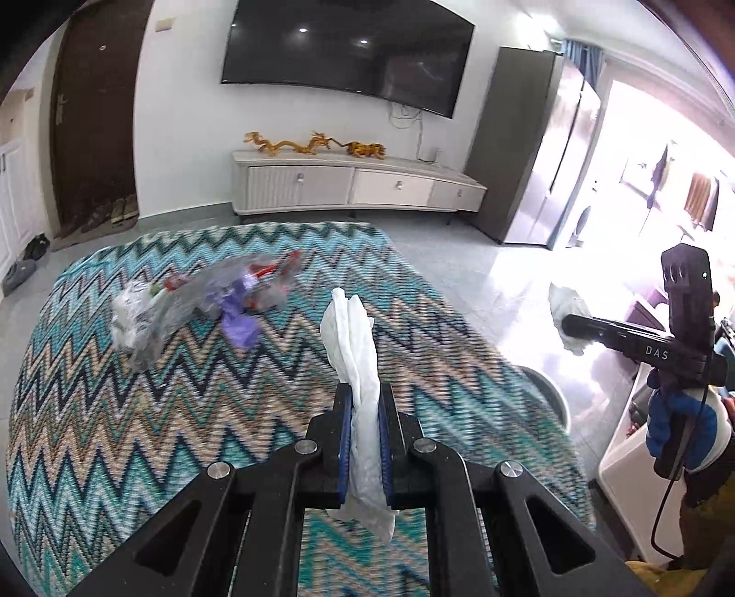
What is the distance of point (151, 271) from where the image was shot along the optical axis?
1.016 ft

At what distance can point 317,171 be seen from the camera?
4.280ft

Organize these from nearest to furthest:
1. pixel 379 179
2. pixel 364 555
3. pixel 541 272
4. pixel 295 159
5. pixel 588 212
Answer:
1. pixel 364 555
2. pixel 295 159
3. pixel 379 179
4. pixel 541 272
5. pixel 588 212

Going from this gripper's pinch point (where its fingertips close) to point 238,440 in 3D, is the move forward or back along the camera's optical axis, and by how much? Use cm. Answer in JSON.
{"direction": "forward", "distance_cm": 6.1}

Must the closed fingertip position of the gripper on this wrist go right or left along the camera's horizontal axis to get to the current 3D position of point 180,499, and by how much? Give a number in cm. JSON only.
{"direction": "left", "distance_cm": 4.5}

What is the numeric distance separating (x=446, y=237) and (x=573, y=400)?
1.314m

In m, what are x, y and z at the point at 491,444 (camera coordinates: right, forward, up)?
(0.122, 0.229, -0.118)

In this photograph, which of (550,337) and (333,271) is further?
(550,337)

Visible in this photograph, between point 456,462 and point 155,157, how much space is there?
1.739 meters

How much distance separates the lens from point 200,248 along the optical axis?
36.8cm

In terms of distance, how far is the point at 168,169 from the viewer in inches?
43.63

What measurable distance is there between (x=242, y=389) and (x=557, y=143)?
7.987 ft

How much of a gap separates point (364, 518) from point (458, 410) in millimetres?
190

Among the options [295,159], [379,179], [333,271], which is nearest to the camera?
[333,271]

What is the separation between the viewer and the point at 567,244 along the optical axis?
2.629 meters

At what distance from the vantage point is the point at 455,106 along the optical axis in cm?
152.2

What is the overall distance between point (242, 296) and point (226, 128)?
1437mm

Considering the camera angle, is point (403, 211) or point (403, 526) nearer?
point (403, 526)

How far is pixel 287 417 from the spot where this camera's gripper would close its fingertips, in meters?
0.116

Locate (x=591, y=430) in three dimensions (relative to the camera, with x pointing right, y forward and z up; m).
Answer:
(0.931, 0.803, -0.450)

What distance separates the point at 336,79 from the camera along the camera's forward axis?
3.771 feet

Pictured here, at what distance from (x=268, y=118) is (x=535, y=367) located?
180.3 cm

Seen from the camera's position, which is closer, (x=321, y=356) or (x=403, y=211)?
(x=321, y=356)

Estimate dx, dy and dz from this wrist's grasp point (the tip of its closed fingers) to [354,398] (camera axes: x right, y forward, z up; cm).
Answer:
(-0.3, -2.5, 0.4)

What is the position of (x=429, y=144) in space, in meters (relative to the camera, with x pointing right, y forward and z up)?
(0.494, 1.763, 1.292)

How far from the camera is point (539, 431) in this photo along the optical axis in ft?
0.795

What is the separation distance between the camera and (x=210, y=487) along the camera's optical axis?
0.055 metres
